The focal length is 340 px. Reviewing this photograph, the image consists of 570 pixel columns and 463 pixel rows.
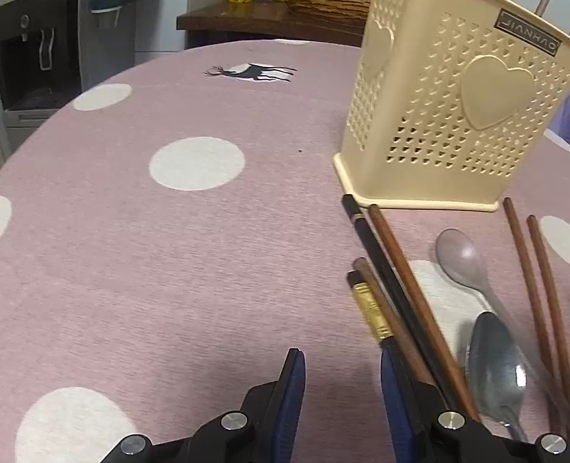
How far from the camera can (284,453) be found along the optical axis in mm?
71

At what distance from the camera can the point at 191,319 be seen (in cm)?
15.2

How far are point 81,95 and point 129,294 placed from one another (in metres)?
0.301

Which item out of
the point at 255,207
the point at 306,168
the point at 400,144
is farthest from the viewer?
the point at 306,168

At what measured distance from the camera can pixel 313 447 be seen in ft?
0.376

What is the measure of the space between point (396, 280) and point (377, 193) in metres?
0.068

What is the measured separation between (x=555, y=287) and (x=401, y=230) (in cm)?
12.6

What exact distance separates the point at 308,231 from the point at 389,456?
0.422ft

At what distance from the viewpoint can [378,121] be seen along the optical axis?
0.181m

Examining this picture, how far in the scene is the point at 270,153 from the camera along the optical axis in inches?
10.03

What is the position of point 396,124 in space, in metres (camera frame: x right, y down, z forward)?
(0.060, -0.061, 0.178)

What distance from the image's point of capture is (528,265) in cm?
19.4

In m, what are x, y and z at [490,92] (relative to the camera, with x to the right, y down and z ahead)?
(0.112, -0.084, 0.158)

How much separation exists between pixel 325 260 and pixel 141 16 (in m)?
0.938

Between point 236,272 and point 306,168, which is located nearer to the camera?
point 236,272

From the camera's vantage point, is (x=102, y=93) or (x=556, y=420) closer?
(x=556, y=420)

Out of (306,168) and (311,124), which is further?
(311,124)

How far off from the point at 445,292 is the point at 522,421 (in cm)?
8.6

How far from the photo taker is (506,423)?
0.117 metres

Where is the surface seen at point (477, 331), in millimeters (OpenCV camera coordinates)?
(90, 46, 137)

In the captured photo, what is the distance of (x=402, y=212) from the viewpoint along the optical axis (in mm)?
220

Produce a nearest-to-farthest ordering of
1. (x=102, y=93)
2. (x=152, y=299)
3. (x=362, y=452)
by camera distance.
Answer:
(x=362, y=452), (x=152, y=299), (x=102, y=93)

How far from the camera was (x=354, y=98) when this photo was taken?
213mm
